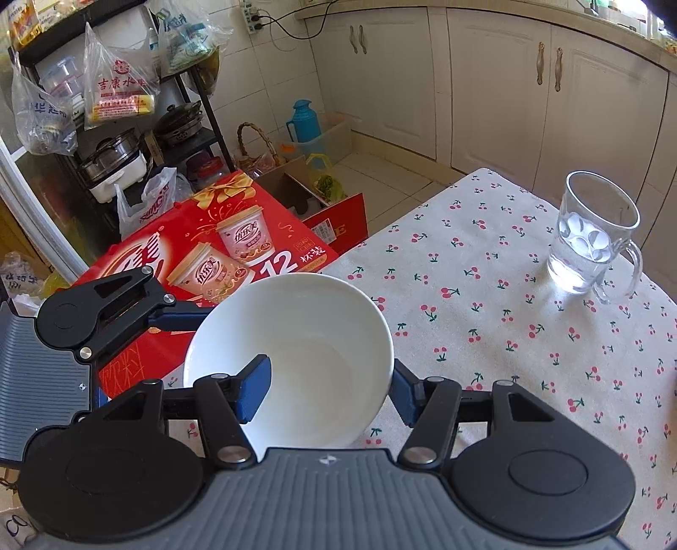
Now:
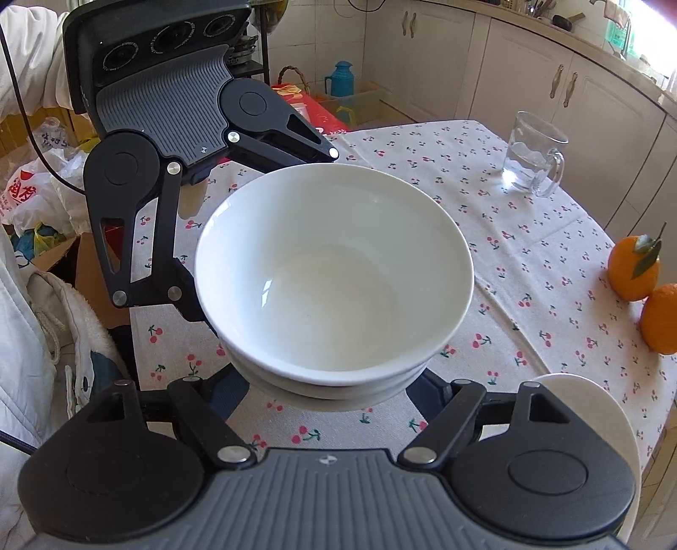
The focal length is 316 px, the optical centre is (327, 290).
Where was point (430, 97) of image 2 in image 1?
[404, 115]
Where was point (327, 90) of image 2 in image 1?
[293, 137]
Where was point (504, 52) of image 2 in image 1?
[472, 44]
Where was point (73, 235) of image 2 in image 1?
hidden
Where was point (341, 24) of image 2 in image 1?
[286, 60]
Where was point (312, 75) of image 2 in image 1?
[273, 123]
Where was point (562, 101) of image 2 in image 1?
[552, 85]
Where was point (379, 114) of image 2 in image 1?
[354, 146]
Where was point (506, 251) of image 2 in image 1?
hidden
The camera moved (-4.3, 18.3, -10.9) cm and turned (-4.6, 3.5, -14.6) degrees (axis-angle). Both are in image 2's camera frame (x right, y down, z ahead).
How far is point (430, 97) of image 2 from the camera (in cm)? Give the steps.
In image 1: (404, 115)
Lens distortion: too large to triangulate
Depth ≈ 128.2 cm
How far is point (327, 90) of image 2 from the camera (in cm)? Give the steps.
In image 1: (293, 137)
Lens distortion: too large to triangulate
Depth ≈ 147.1 cm
